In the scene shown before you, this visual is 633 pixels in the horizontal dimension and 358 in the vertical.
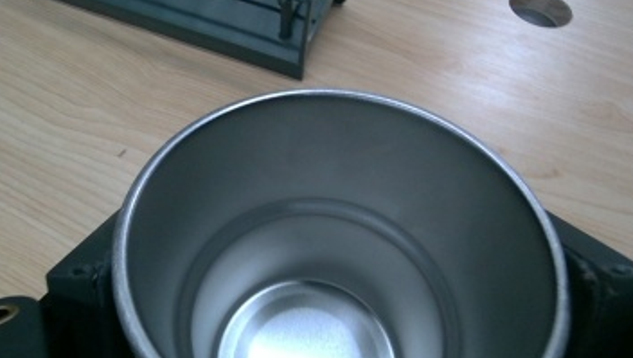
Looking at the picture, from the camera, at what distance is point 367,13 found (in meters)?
0.31

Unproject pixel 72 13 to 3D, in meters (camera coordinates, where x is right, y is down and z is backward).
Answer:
(-0.183, -0.124, -0.285)

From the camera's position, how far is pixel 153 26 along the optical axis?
27.5 centimetres

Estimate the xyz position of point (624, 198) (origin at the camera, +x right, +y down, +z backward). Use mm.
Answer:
(180, 12, -239)

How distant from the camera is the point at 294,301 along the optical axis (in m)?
0.12

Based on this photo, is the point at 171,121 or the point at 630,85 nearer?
the point at 171,121

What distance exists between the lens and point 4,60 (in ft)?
0.84

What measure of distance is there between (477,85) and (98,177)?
9.91 inches

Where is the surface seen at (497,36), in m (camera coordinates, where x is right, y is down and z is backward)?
(0.137, -0.108, -0.309)

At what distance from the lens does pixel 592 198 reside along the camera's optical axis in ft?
0.78

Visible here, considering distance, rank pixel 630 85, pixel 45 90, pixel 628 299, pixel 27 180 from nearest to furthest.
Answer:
pixel 628 299 → pixel 27 180 → pixel 45 90 → pixel 630 85

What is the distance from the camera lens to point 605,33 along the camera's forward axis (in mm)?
320

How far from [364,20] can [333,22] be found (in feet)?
0.08

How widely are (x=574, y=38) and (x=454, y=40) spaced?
96mm

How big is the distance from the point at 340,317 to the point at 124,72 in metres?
0.23

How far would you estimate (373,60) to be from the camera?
284 millimetres

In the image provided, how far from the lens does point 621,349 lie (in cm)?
6.8

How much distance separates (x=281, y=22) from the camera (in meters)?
0.25

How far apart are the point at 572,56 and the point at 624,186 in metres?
0.11

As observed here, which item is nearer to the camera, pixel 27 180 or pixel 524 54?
pixel 27 180

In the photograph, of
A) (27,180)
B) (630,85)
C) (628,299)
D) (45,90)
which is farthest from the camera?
(630,85)

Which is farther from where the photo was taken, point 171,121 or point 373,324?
point 171,121

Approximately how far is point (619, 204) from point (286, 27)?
0.738ft
